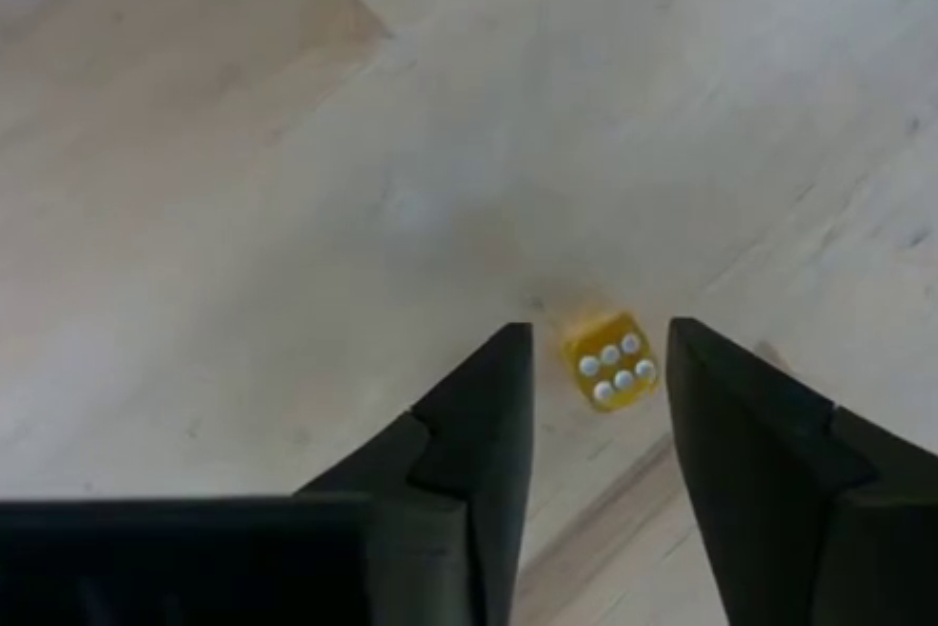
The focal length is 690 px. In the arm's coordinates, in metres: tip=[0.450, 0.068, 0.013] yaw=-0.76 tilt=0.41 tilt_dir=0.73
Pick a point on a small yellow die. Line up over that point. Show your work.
Small yellow die: at (606, 363)
Going straight down, the gripper lands at: (602, 349)
Gap right in the picture ≈ 0.001 m
Gap up in the picture ≈ -0.004 m
Picture right, in the arm's axes = (cos(yaw), sin(yaw)) = (cos(-0.76), sin(-0.76)) = (0.725, -0.689)
Picture up, in the arm's axes = (-sin(yaw), cos(yaw)) = (0.689, 0.725)
Move = gap right * picture right + gap up * picture up = 0.001 * (0.725, -0.689) + (-0.004) * (0.689, 0.725) = (-0.002, -0.004) m
New position = tip + move = (0.450, 0.068) + (-0.002, -0.004) = (0.448, 0.064) m
Distance to move = sqrt((-0.002)^2 + (-0.004)^2) = 0.004 m
Lined up already (within 0.02 m)? 0.004 < 0.02, so yes
